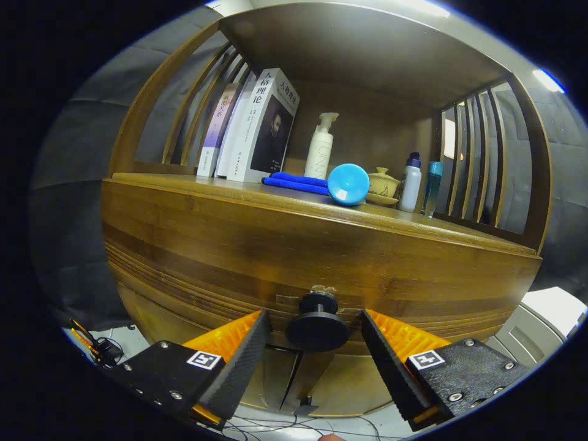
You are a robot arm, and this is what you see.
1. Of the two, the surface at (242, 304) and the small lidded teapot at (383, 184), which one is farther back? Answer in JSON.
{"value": "small lidded teapot at (383, 184)"}
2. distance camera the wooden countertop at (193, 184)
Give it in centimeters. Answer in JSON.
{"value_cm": 14.1}
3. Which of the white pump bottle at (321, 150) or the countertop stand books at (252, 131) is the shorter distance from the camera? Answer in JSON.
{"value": "countertop stand books"}
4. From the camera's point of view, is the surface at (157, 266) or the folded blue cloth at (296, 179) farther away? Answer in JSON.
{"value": "folded blue cloth at (296, 179)"}
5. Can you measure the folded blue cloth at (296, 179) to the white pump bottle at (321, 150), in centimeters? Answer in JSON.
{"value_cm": 9.4}
